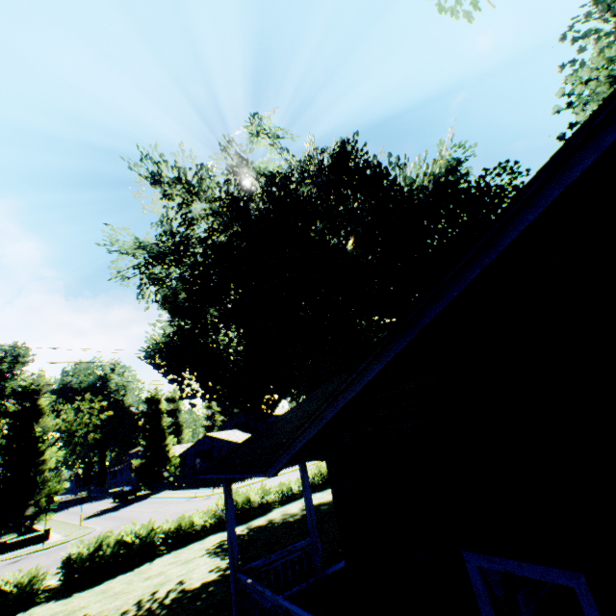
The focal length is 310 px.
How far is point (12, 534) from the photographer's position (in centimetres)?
3222

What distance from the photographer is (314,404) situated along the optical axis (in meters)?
9.32

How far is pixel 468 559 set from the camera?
310cm

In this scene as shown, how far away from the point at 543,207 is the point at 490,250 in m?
0.46

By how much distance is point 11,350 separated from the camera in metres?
50.2

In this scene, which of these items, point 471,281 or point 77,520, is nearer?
point 471,281

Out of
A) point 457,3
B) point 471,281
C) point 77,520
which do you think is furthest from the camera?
point 77,520

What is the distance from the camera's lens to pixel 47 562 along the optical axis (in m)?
17.7

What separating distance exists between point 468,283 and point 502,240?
0.44 m

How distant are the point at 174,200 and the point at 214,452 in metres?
40.4

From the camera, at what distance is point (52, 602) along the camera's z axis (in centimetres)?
1168

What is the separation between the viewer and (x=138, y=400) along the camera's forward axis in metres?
76.9

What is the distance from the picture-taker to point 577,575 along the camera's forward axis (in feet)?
7.95

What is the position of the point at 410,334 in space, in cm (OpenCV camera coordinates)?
(107, 28, 323)

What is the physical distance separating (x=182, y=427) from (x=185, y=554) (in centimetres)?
7129

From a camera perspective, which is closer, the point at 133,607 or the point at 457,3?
the point at 457,3

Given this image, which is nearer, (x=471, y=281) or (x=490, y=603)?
(x=471, y=281)

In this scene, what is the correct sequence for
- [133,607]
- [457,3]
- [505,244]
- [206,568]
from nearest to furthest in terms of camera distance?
[505,244], [457,3], [133,607], [206,568]

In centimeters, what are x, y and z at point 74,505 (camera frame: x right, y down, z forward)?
(-3898, 3303, 5144)

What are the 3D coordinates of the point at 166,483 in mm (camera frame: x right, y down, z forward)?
(-21001, 25985, 45562)

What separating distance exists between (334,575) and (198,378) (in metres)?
10.4

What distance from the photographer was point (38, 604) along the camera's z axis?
38.3 ft

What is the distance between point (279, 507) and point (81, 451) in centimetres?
8189
